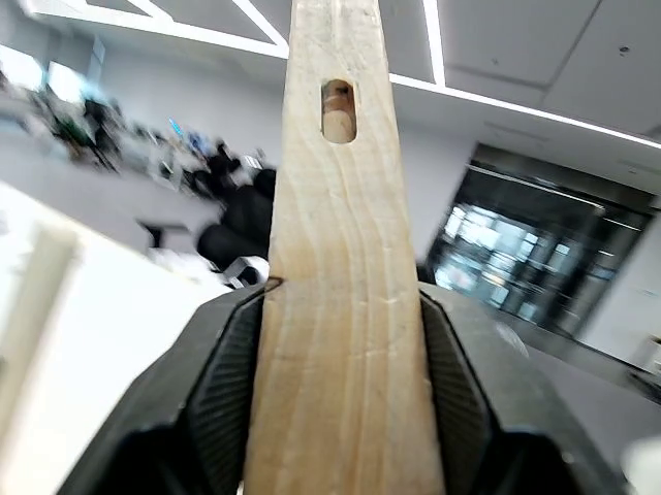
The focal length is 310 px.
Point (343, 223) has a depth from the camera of 8.9 cm.
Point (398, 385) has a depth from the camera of 7.2 cm.
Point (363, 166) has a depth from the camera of 9.6 cm.
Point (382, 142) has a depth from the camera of 9.9 cm.
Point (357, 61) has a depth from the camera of 11.0 cm.
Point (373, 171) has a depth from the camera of 9.5 cm.
